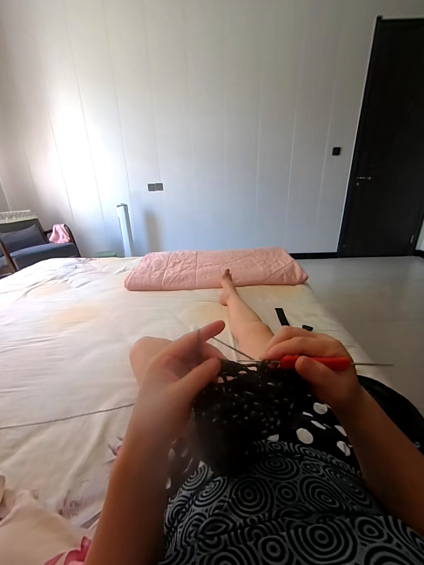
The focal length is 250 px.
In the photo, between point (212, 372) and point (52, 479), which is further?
point (52, 479)

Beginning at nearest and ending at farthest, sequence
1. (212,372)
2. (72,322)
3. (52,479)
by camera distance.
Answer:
(212,372)
(52,479)
(72,322)

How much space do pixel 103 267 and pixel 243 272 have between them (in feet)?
3.00

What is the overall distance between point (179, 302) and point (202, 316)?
0.524 ft

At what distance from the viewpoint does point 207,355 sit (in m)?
0.25

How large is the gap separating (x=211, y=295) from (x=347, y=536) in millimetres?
980

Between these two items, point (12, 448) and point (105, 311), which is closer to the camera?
point (12, 448)

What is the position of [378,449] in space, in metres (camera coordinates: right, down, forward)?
(0.178, 0.179, 0.263)

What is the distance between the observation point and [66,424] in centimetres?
59.3

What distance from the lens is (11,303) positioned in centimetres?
118.1

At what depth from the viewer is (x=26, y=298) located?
1.22 meters

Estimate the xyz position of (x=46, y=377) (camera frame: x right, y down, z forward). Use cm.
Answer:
(-49.4, 28.4, 73.7)

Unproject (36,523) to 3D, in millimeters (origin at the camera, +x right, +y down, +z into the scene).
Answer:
(-254, 348, 356)

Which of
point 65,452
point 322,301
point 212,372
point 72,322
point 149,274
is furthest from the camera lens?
point 322,301

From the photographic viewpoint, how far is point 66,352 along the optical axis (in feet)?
2.72

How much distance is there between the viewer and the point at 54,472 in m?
0.49

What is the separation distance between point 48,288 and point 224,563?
1433 mm

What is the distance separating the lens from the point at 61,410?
0.63 m

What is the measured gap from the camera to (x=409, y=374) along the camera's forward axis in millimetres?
1679

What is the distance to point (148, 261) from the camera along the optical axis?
1449 mm

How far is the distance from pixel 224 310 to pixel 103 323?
0.50 m

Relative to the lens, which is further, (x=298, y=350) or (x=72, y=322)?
(x=72, y=322)

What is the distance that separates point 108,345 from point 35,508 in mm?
514
